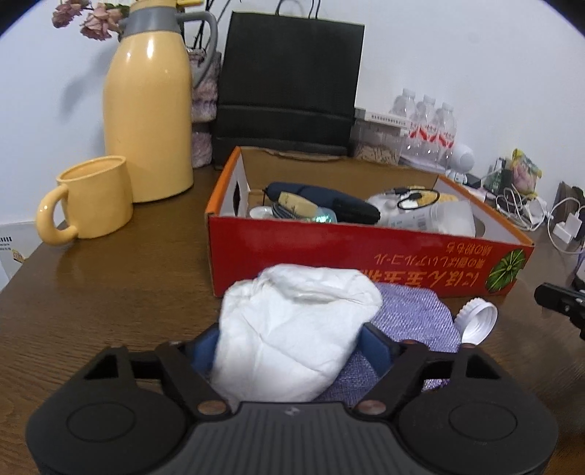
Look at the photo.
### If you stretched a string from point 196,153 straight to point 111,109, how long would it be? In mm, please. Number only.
224

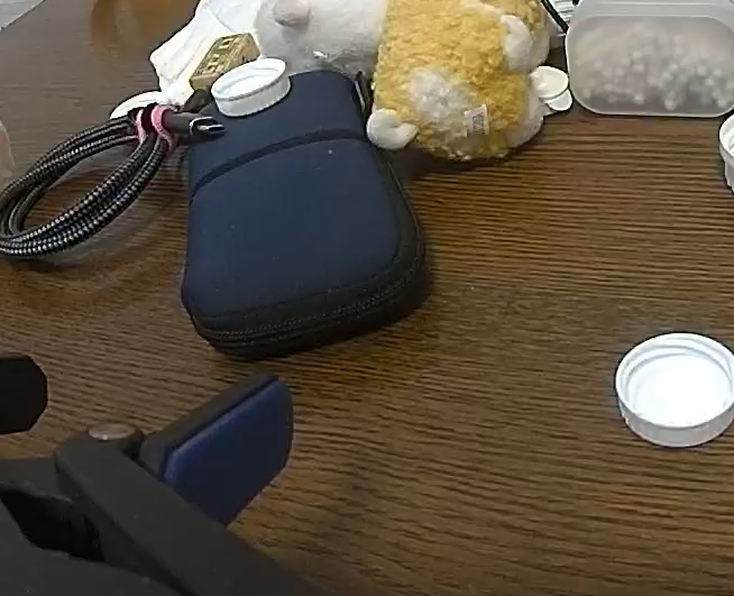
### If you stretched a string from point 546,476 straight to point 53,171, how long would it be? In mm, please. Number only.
266

